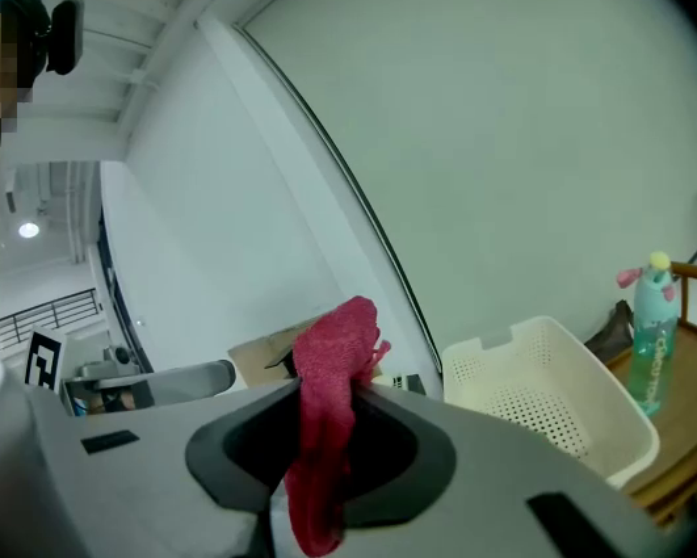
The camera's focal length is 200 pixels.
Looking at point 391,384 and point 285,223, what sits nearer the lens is point 391,384.
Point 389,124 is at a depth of 53 cm.
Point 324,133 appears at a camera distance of 60 cm.
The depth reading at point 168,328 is 97 cm.
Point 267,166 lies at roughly 51 cm from the camera.
